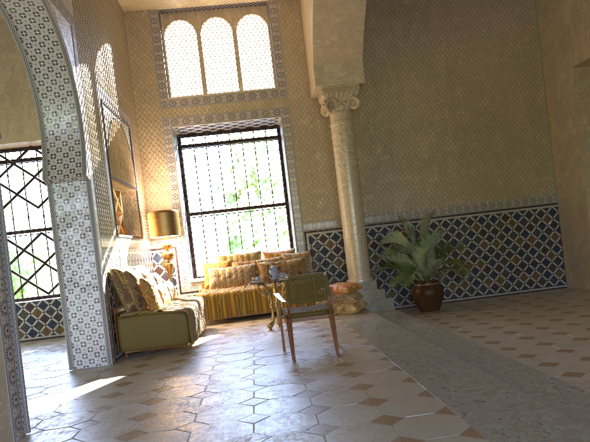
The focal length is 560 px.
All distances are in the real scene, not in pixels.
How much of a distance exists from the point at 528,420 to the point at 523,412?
7.7 inches

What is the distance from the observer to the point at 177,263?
47.0ft

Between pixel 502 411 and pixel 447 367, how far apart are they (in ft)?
5.75

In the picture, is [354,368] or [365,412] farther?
[354,368]

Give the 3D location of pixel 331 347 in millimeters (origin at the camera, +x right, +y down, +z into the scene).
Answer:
(557, 1959, 8558)

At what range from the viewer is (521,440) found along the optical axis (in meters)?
4.12

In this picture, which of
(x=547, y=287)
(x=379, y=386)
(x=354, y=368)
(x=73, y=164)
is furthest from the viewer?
(x=547, y=287)

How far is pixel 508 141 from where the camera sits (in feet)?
49.6

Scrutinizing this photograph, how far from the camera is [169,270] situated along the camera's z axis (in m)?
13.5

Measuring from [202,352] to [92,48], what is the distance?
6.05m

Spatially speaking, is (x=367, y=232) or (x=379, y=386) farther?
(x=367, y=232)

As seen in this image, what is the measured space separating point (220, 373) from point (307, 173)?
789cm

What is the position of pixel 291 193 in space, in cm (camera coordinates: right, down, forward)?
(-8, -71, 1462)

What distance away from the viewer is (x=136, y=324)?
9.65 meters

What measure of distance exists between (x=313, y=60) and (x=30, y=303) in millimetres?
9219

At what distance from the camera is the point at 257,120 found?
14825 millimetres

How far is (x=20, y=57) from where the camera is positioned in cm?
1430

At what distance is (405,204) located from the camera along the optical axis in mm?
14820

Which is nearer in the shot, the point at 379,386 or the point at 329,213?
the point at 379,386

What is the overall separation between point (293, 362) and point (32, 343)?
333 inches

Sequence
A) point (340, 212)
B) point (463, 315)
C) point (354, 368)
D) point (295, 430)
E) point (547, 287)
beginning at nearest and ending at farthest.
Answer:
1. point (295, 430)
2. point (354, 368)
3. point (463, 315)
4. point (340, 212)
5. point (547, 287)

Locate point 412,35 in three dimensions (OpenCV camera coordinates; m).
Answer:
(3.11, -4.88, 15.05)

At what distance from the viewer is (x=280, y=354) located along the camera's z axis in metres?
8.51
